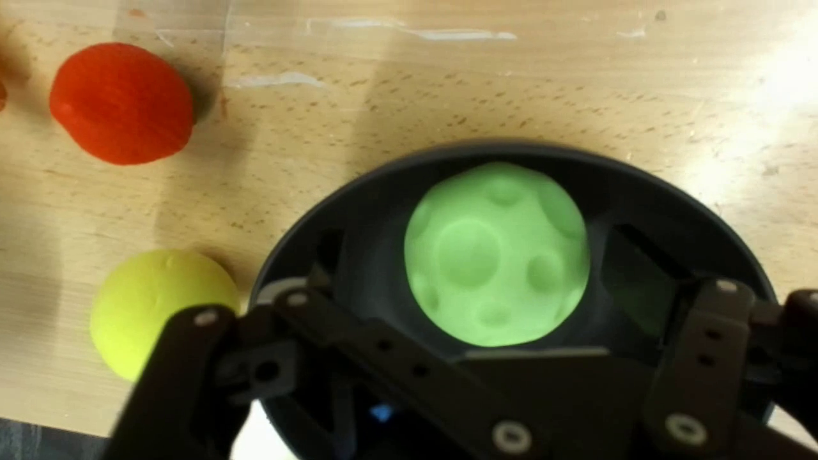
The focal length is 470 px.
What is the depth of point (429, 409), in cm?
7.2
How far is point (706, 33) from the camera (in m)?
0.16
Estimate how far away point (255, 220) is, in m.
0.22
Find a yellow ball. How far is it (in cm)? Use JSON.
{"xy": [153, 294], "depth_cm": 18.7}
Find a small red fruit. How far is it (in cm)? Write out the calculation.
Pixel: (121, 105)
Opposite edges: (100, 159), (147, 50)
Span in the image = √((147 - 100)² + (159 - 50)²) = 119 px
Actual span ≈ 4.1 cm
Distance = focal length · actual span / span in the image = 470 · 4.1 / 119 = 16.2 cm
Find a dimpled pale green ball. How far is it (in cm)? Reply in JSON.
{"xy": [497, 256], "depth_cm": 14.4}
